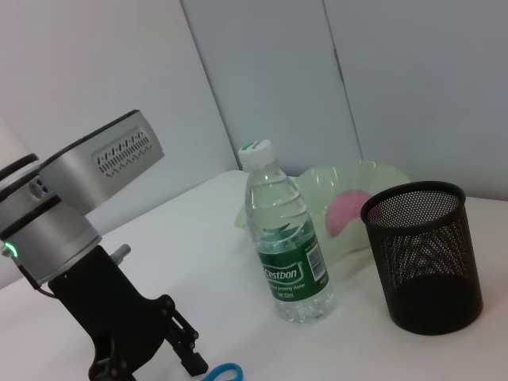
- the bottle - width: 5.8 cm
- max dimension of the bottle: 18.0 cm
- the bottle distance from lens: 43.7 cm
